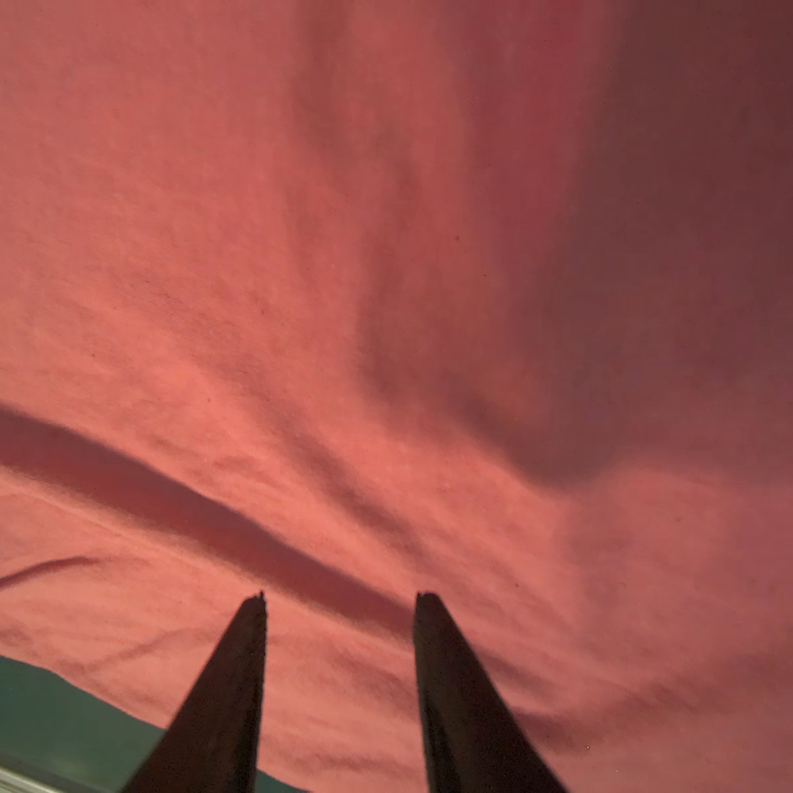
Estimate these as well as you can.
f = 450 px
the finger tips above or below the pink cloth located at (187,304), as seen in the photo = below
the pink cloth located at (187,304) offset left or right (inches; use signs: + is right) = -1.5
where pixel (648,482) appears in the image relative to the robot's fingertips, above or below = above
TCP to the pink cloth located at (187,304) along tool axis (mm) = 53
